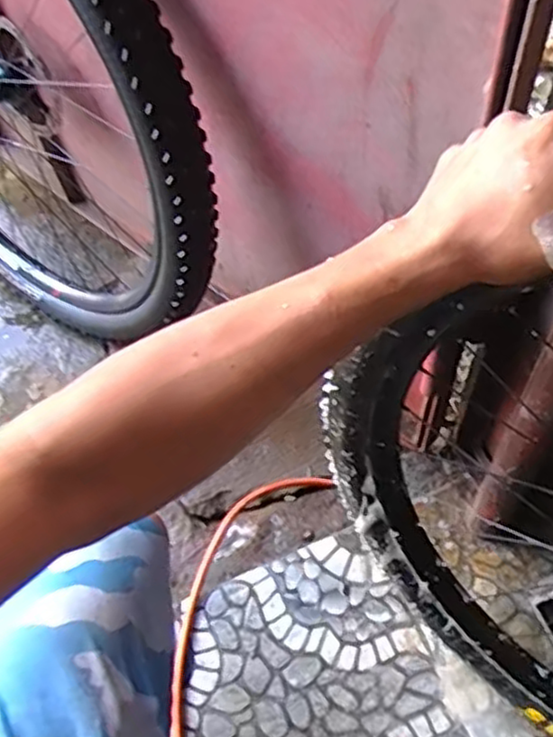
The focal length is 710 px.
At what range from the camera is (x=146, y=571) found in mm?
618

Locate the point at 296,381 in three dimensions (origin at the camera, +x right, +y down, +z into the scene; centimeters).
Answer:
(1.1, 0.7, 38.0)

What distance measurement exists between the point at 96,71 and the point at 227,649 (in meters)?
0.697

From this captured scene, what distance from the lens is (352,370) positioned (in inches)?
23.38

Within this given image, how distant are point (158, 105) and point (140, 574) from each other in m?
0.411

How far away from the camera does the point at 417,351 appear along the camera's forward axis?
55.4 centimetres

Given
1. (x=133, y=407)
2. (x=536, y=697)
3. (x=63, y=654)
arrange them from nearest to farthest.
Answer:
(x=133, y=407) → (x=63, y=654) → (x=536, y=697)

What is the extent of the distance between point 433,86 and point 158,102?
0.249 meters

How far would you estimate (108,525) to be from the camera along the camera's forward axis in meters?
0.368

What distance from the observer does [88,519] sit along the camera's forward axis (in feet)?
1.167

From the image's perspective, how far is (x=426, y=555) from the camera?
0.742 meters

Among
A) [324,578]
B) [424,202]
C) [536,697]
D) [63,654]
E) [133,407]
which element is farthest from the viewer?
[324,578]

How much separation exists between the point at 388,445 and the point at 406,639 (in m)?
0.301

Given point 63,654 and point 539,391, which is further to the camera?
point 539,391

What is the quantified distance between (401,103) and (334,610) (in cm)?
58.9

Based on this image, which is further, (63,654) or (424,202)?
(63,654)

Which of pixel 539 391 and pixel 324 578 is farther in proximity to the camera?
pixel 324 578

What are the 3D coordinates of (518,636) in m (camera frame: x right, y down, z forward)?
(0.292, 0.324, 0.839)

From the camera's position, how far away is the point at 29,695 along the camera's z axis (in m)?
0.532

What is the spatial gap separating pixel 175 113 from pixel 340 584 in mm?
576

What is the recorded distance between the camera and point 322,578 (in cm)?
88.1

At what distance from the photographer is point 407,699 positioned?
813 millimetres

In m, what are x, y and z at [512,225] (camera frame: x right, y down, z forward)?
(0.125, -0.075, 0.371)
